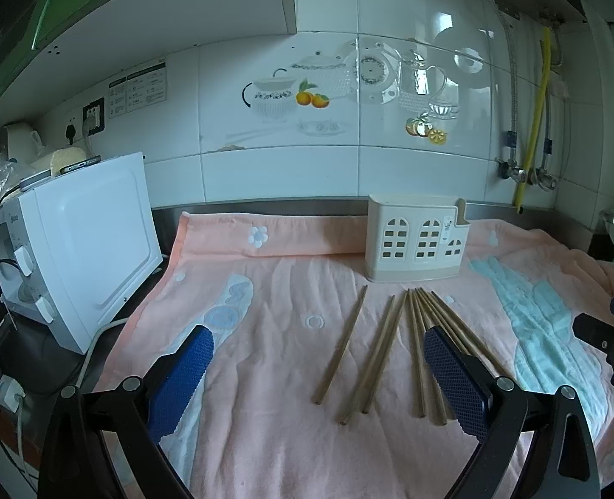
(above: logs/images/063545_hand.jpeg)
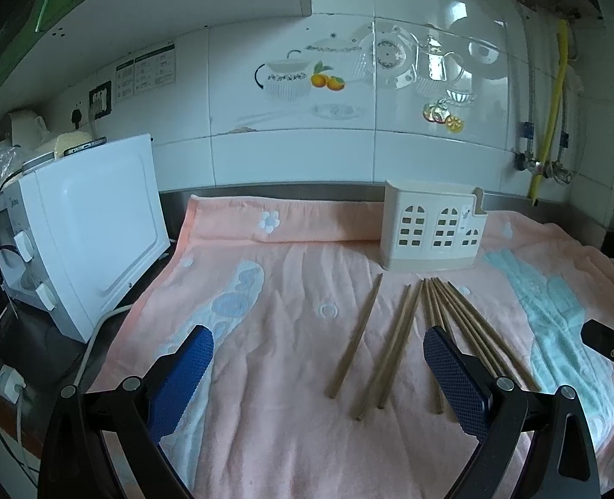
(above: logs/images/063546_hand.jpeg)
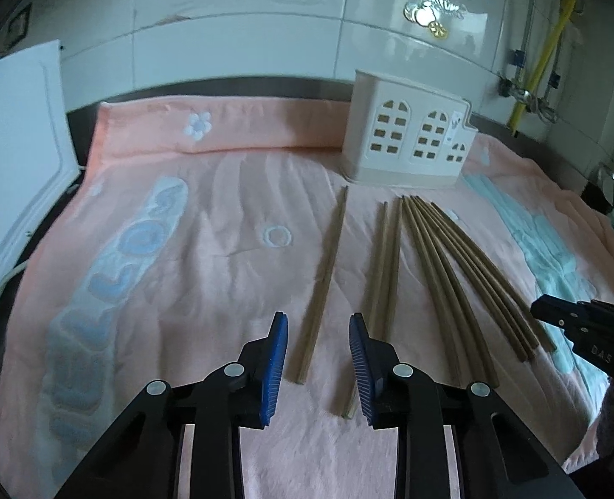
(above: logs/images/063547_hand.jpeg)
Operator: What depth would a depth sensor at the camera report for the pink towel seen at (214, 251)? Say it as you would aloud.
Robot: twenty-two centimetres
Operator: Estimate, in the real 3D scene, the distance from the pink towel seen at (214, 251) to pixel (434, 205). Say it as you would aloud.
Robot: twenty-seven centimetres
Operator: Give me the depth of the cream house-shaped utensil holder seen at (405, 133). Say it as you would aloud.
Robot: twenty-eight centimetres
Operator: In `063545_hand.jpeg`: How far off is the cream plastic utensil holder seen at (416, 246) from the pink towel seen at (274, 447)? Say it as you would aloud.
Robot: thirty-six centimetres
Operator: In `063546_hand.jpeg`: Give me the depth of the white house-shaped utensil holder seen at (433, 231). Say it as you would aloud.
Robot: thirty-nine centimetres
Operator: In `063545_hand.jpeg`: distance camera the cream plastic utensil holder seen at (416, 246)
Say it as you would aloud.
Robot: forty-one centimetres
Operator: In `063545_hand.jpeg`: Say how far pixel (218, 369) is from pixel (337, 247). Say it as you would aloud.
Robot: thirty-three centimetres
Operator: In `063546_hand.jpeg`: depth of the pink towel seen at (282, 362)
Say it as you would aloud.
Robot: twenty-seven centimetres
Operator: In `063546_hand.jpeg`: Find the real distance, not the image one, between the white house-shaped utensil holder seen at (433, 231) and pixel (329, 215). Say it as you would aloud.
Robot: twenty centimetres
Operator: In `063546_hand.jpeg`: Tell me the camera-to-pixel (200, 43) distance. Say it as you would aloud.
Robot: thirty-eight centimetres
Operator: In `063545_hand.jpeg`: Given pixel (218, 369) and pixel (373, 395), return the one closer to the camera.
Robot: pixel (373, 395)
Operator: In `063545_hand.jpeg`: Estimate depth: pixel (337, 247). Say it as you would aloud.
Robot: fifty-two centimetres
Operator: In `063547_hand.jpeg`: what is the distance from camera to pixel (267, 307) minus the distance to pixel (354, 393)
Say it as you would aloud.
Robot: four centimetres
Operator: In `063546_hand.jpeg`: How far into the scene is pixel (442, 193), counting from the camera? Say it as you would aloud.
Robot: thirty-six centimetres
